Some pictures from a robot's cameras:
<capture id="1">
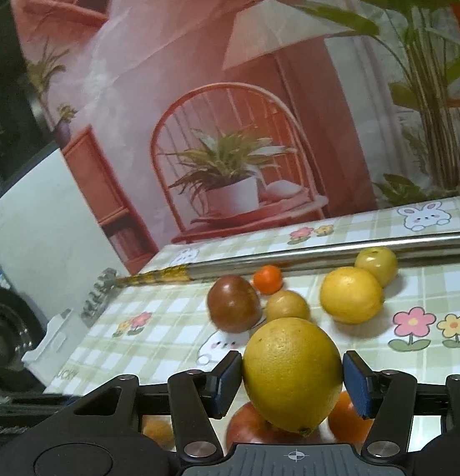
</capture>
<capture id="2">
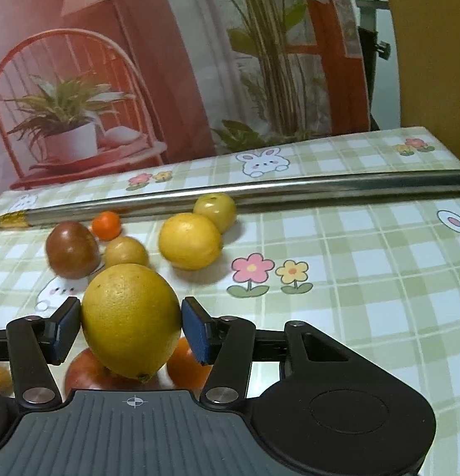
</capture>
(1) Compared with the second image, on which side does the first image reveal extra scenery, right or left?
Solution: Left.
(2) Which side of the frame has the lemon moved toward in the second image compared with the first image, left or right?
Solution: Left.
